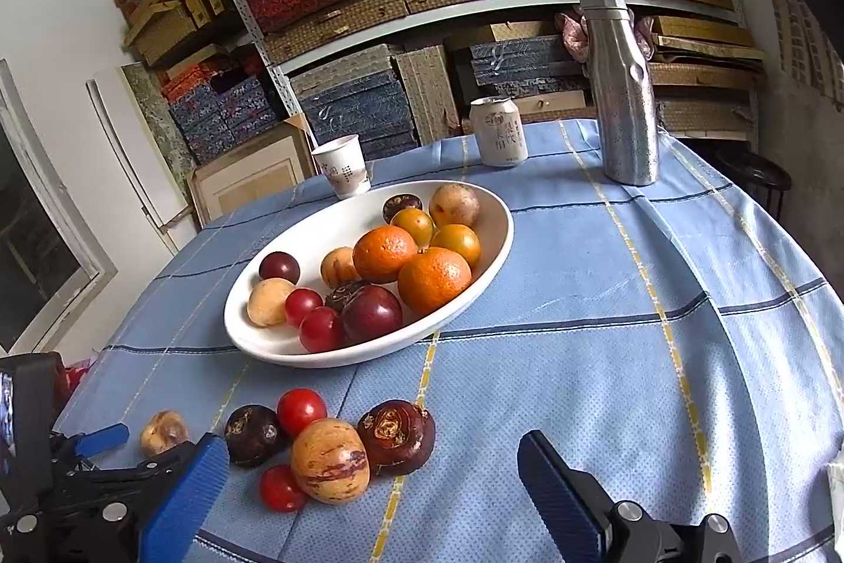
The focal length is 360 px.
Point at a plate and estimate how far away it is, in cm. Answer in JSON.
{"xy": [344, 222], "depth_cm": 39.3}
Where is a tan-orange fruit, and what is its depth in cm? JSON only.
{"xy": [436, 275], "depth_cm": 21.4}
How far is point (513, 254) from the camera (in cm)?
27.8
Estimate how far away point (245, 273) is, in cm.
34.4
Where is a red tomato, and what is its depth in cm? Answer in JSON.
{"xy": [278, 488], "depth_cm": 17.2}
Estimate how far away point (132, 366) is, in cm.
38.1
